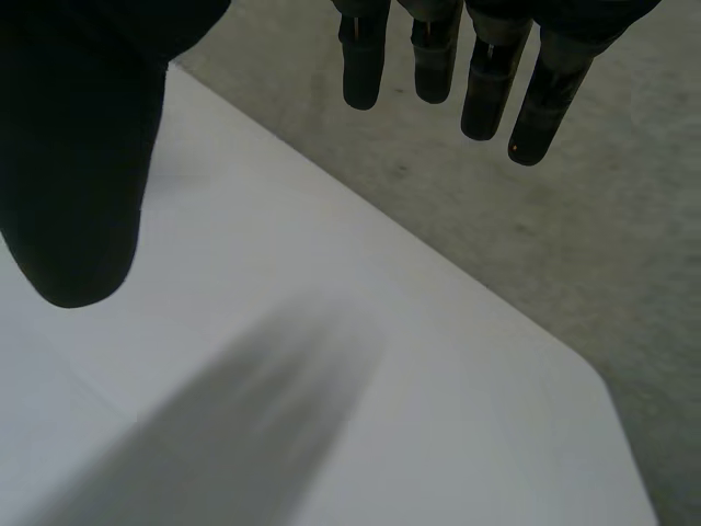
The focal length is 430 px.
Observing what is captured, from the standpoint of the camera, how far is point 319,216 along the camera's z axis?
55.6 centimetres

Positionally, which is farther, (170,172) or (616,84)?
(616,84)

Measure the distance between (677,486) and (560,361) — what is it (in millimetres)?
337

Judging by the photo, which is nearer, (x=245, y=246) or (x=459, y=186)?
(x=245, y=246)

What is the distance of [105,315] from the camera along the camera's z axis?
262 mm

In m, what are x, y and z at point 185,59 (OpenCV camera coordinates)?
(-0.279, -0.347, 0.744)

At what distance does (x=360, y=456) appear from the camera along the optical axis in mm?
282

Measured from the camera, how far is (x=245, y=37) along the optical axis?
70.1cm

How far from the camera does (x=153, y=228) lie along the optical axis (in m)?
0.353

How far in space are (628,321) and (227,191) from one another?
0.609 meters

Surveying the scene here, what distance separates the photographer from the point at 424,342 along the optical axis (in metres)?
0.444

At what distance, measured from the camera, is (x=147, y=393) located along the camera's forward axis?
0.237 m

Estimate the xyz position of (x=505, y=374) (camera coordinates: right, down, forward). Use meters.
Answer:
(0.180, 0.130, 0.487)

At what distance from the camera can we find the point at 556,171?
61.7 cm

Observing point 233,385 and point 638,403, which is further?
point 638,403

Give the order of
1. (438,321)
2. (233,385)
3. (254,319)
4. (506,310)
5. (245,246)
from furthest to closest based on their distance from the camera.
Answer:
(506,310)
(438,321)
(245,246)
(254,319)
(233,385)

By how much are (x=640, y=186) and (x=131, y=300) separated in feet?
2.093

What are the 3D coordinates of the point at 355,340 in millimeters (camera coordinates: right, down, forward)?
(8, 71, 380)

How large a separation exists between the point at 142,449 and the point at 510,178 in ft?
1.938

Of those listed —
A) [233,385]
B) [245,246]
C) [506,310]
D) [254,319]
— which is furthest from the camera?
[506,310]

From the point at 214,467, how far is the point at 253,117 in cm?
63.1

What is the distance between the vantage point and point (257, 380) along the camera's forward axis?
11.23 inches
